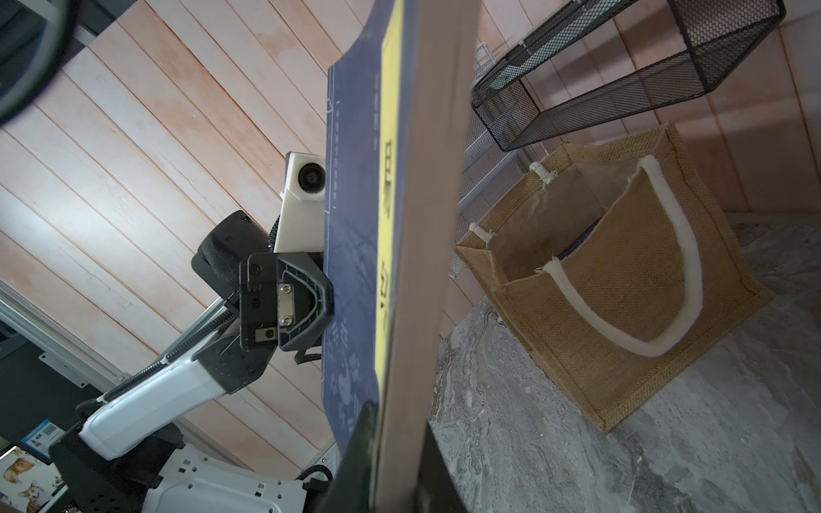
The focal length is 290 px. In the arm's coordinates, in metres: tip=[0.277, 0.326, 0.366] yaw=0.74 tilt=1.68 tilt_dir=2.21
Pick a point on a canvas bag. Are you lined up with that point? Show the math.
Canvas bag: pixel (623, 289)
Where the gripper would land if lowered straight down: below the image
Error right in the image: about 0.157 m
Error up in the image: about 0.227 m
Image right, in the arm's axes = (cos(yaw), sin(yaw)) = (cos(0.74), sin(0.74)) = (0.738, 0.674)
Image up, in the arm's axes = (-sin(yaw), cos(yaw)) = (-0.674, 0.738)
Move = error right * image right + error up * image up = 0.157 * (0.738, 0.674) + 0.227 * (-0.674, 0.738) = (-0.037, 0.273) m
Target = tip + move = (0.277, 0.326) + (-0.037, 0.273) = (0.240, 0.599) m
Distance to move = sqrt((-0.037)^2 + 0.273^2) = 0.275 m
Lined up (within 0.02 m)? 0.275 >= 0.02, so no
